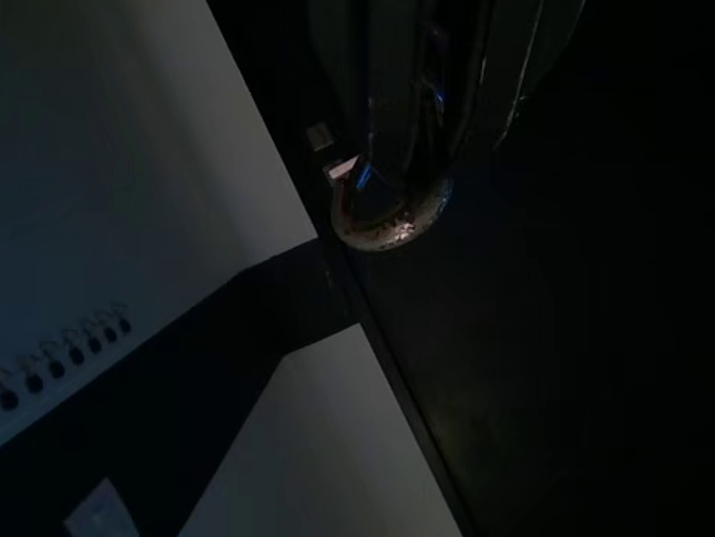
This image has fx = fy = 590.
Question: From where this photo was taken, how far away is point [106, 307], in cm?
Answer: The estimated depth of point [106, 307] from the camera is 78.4 cm.

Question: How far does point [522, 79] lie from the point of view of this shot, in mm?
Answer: The camera sees point [522, 79] at a depth of 77 mm.

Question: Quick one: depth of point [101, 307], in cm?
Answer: The depth of point [101, 307] is 77.8 cm.

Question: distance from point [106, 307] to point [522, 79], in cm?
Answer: distance from point [106, 307] to point [522, 79] is roughly 79.5 cm

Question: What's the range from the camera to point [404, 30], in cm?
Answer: Point [404, 30] has a depth from the camera of 7.0 cm.

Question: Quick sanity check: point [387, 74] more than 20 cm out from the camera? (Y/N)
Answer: N.

